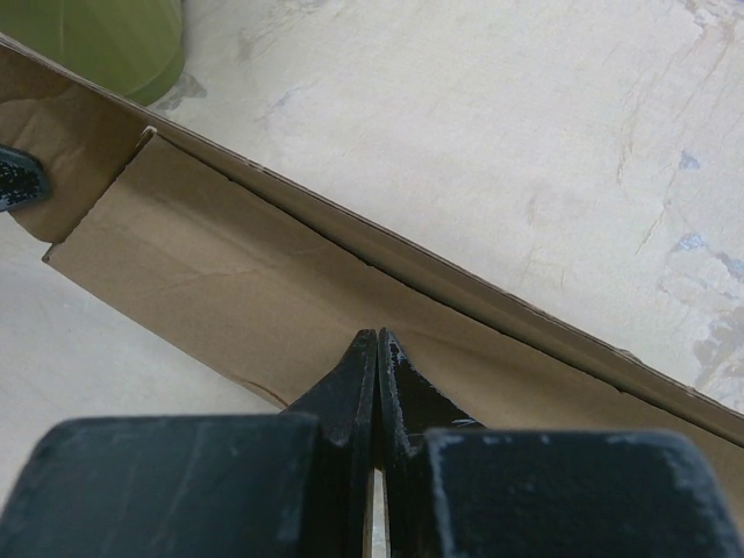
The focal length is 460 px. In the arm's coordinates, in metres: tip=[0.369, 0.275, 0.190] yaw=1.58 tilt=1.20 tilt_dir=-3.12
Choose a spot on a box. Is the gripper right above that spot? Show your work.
Box: pixel (254, 273)
Where the gripper would land: (384, 392)
Gap right in the image ≈ -0.042 m
Gap up in the image ≈ 0.022 m
Image right, in the arm's axes = (cos(yaw), sin(yaw)) = (cos(1.58), sin(1.58)) = (-0.009, 1.000)
Image up, in the arm's axes = (-sin(yaw), cos(yaw)) = (-1.000, -0.009)
Move = gap right × image right + gap up × image up = -0.042 × (-0.009, 1.000) + 0.022 × (-1.000, -0.009) = (-0.022, -0.042) m
Target = tip + move = (0.369, 0.275) + (-0.022, -0.042) = (0.347, 0.233) m
Distance to move = √((-0.022)² + (-0.042)²) = 0.047 m
Lined up (within 0.02 m)? 0.047 ≥ 0.02, so no
